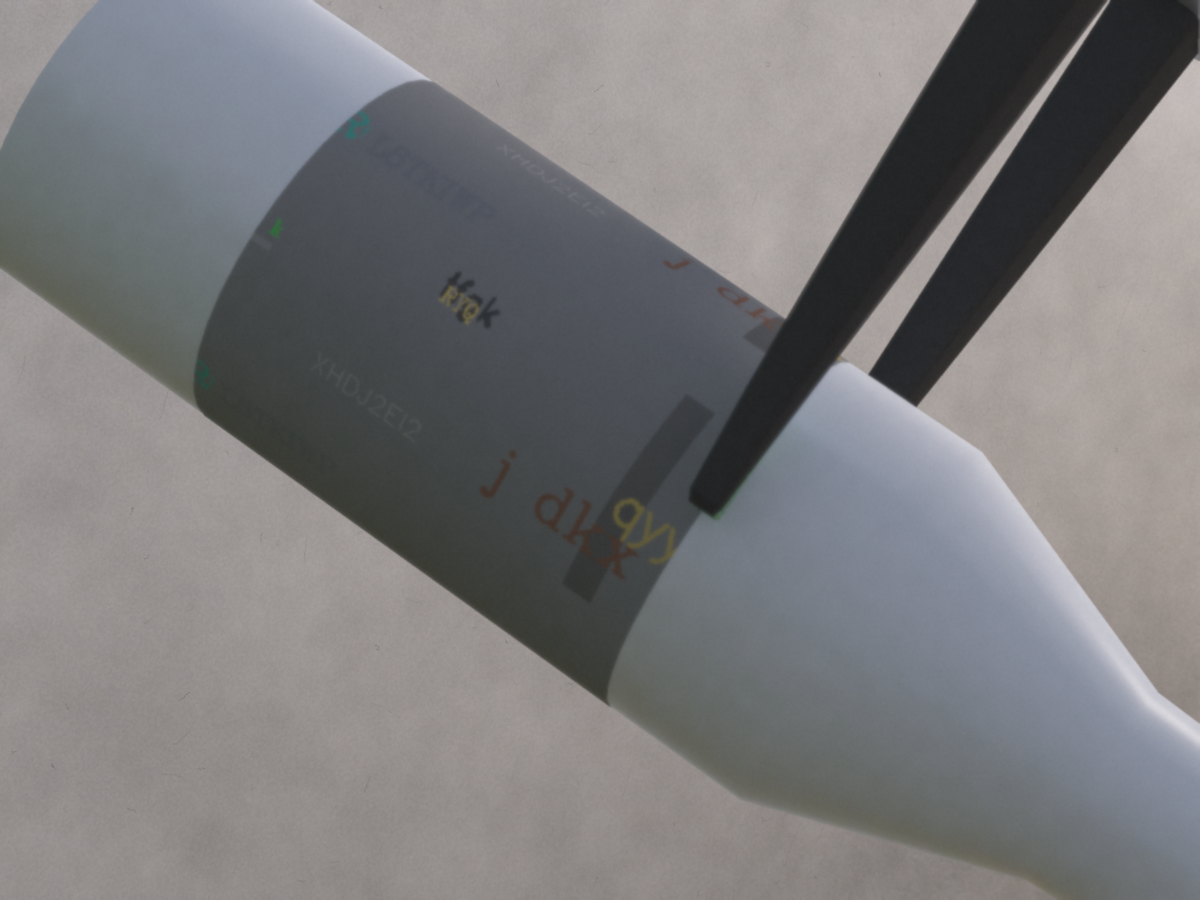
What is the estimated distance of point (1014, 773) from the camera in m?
0.438

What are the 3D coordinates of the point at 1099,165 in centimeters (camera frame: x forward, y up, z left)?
(51.0, 4.5, -7.8)

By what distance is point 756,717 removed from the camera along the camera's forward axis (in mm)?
440

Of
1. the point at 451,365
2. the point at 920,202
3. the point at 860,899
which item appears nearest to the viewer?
the point at 920,202

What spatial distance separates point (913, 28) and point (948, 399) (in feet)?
0.345

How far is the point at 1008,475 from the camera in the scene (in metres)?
0.923

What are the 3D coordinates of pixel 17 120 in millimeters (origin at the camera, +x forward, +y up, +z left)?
(466, 47, 83)

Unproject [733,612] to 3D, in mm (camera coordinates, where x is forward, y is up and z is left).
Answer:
(437, -22, -18)

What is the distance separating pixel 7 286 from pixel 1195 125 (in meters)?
0.380

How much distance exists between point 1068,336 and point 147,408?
0.977 feet

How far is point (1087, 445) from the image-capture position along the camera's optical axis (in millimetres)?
941

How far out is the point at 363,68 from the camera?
47.0 cm

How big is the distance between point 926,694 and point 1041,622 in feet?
0.064

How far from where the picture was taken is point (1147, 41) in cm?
50.0

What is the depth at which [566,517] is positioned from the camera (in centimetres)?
44.4

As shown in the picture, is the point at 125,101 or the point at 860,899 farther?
the point at 860,899

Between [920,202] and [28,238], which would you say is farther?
[28,238]

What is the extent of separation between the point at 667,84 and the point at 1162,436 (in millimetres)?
221

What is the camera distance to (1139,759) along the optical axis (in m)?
0.439

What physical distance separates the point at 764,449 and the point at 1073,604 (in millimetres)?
51

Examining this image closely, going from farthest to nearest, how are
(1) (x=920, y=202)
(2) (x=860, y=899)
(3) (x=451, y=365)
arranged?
(2) (x=860, y=899) > (3) (x=451, y=365) > (1) (x=920, y=202)

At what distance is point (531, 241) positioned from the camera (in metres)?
0.454
